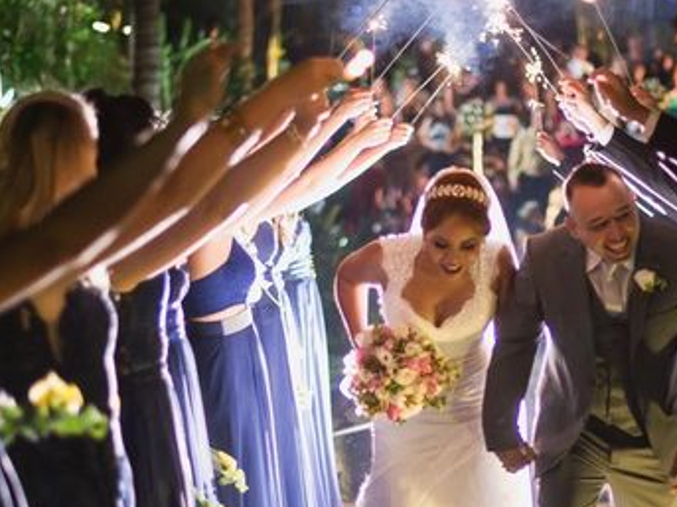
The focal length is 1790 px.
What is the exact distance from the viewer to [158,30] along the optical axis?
1525 cm

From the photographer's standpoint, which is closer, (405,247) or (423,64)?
(405,247)

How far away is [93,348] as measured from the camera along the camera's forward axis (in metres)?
4.84

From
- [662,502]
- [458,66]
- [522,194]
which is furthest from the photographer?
[522,194]

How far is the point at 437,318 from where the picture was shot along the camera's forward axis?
7.80m

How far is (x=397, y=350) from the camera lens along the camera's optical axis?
7645mm

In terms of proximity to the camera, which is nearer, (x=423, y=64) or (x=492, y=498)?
(x=492, y=498)

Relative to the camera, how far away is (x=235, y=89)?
53.7 feet

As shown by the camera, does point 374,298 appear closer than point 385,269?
No

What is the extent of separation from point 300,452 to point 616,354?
3.09m

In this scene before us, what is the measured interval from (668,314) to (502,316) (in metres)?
0.77

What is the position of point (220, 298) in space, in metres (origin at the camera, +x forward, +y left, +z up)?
(8.02, 0.53, -0.20)

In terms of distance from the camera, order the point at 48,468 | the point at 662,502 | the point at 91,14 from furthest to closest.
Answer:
the point at 91,14 → the point at 662,502 → the point at 48,468

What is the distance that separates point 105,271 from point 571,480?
269 cm

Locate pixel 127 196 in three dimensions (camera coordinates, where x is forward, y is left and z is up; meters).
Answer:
(3.54, 0.41, 0.11)

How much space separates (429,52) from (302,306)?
671 cm

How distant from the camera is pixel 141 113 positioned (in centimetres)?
633

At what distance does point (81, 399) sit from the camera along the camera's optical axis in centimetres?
477

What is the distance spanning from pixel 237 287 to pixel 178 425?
6.88 ft

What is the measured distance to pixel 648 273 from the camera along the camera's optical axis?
6972 millimetres

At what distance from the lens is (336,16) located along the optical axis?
816 inches

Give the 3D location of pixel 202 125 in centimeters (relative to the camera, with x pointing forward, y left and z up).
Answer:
(394, 30, 28)

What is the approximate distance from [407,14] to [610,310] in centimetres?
522
